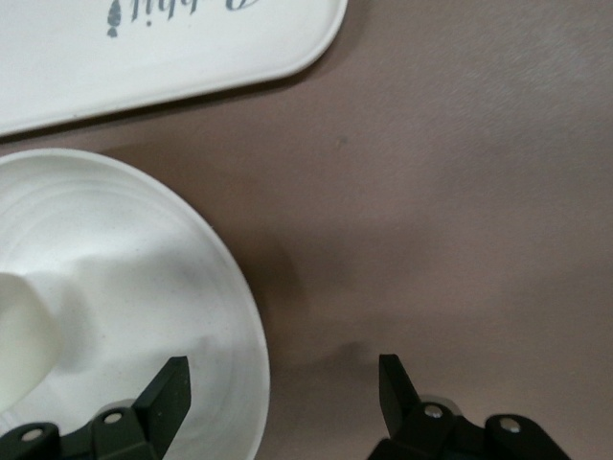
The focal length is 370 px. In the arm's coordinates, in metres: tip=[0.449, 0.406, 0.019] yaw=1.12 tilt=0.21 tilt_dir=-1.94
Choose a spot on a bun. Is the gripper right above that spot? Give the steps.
Bun: at (19, 340)
Where the gripper would land: (294, 348)
Offset right in the image: about -0.126 m
Offset up in the image: about 0.007 m
Image right, in the arm's axes = (cos(yaw), sin(yaw)) = (cos(1.12), sin(1.12)) = (0.436, 0.900)
Image up, in the arm's axes = (-sin(yaw), cos(yaw)) = (-0.900, 0.436)
Move = offset right * image right + offset up * image up = -0.126 * (0.436, 0.900) + 0.007 * (-0.900, 0.436) = (-0.061, -0.110) m
Target = tip + move = (0.449, 0.406) + (-0.061, -0.110) = (0.388, 0.296) m
Length of the move = sqrt((-0.061)^2 + (-0.110)^2) = 0.126 m
Lined up (within 0.02 m)? 0.126 >= 0.02, so no
